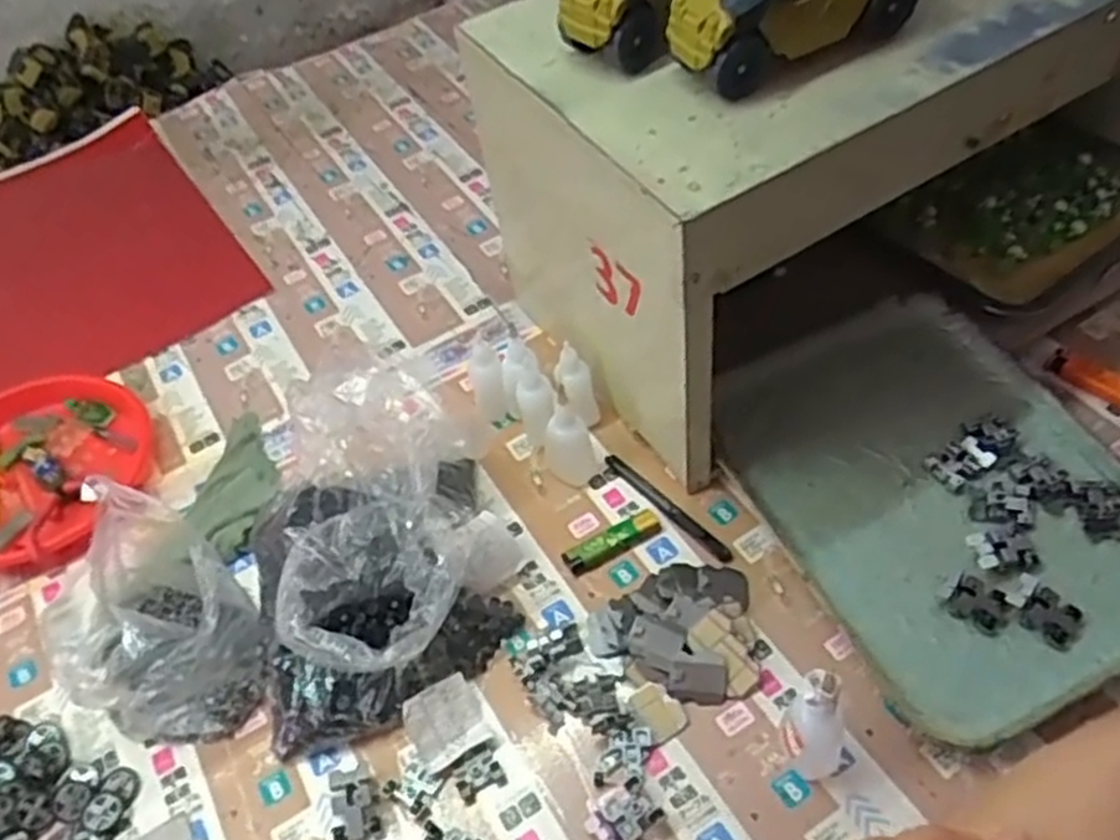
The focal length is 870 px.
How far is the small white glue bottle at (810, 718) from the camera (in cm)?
53.6
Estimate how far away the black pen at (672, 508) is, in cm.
70.1
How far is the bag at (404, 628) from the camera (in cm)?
63.8
